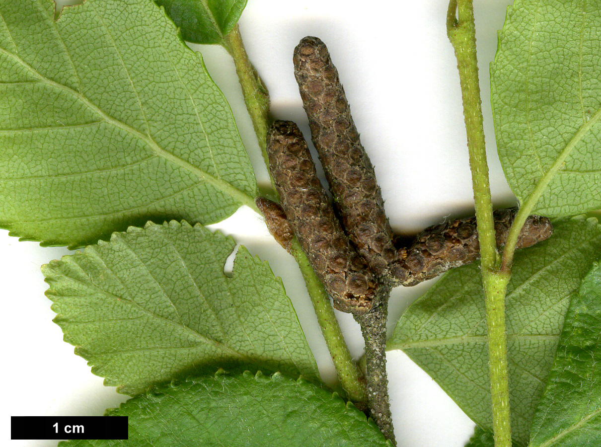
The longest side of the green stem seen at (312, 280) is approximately three centimetres.
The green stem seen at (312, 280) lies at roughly five centimetres from the camera.
